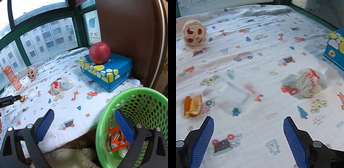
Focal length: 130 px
the round toy at (194,35) to the crumpled white-and-red wrapper at (307,82) straight line: 32.2 cm
the round toy at (194,35) rearward offset from the orange peel scrap at (193,106): 10.0 cm
camera-to-point (184,125) distance: 20.4 cm
the crumpled white-and-red wrapper at (307,82) depth estimate: 24.6 cm
camera depth of point (343,21): 86.1 cm
depth at point (203,138): 8.4 cm
point (186,7) depth (from camera): 42.1 cm
measured distance point (184,125) to the orange peel scrap at (193,106): 4.1 cm
